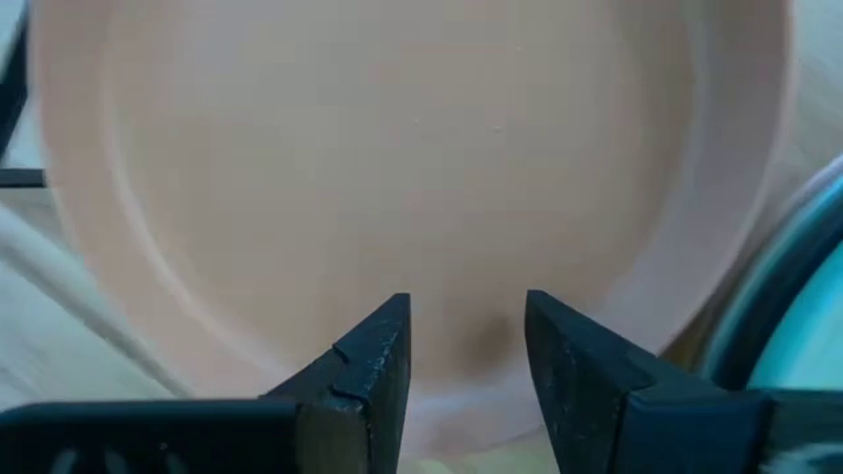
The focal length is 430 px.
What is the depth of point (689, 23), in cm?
10.5
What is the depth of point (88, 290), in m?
0.36
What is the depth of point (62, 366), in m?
0.37
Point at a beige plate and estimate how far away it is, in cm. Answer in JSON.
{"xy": [323, 153], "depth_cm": 13.2}
